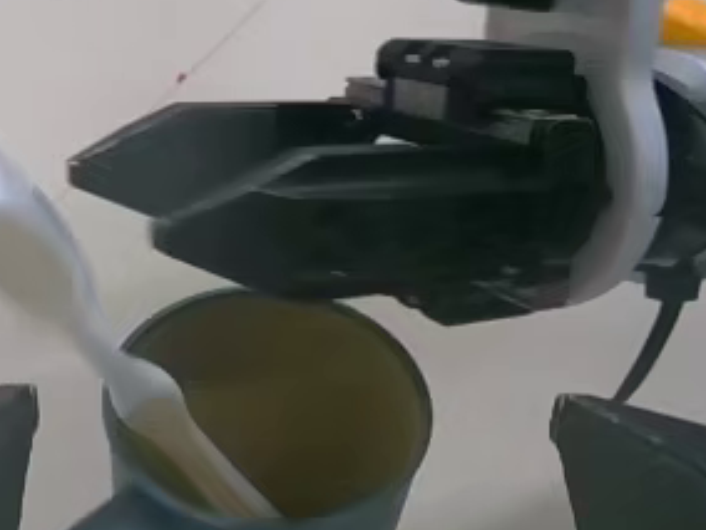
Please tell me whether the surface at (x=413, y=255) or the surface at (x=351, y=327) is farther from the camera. The surface at (x=351, y=327).
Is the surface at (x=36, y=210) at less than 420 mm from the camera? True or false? True.
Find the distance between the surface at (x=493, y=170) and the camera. About 199 mm.
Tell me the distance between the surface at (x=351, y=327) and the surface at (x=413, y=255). About 69 mm.
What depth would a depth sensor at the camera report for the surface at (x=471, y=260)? About 202 mm.
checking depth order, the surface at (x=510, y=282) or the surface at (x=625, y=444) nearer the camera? The surface at (x=625, y=444).
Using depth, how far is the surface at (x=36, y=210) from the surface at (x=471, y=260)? About 86 mm.
